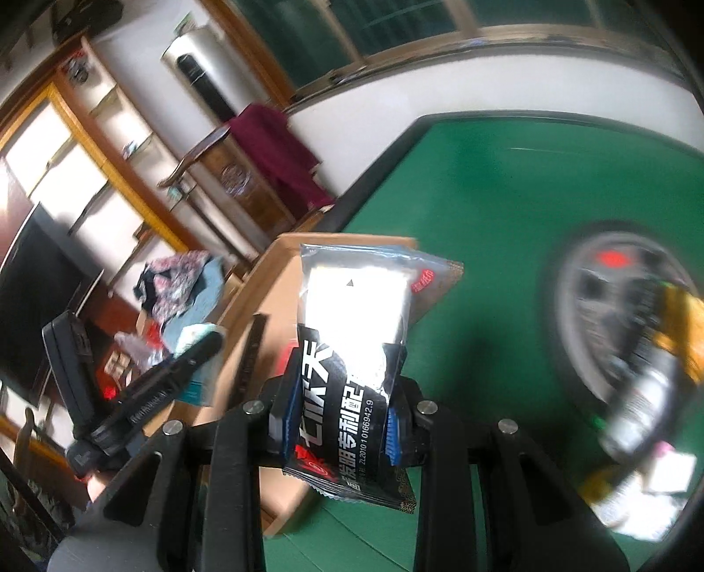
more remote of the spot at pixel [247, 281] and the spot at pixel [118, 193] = The spot at pixel [118, 193]
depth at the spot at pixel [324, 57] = 109.4 cm
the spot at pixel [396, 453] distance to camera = 7.0 cm
